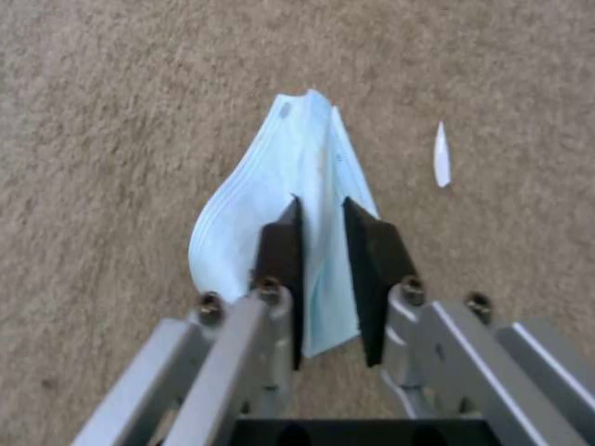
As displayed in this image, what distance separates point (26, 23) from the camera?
0.192 metres

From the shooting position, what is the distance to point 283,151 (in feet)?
0.504
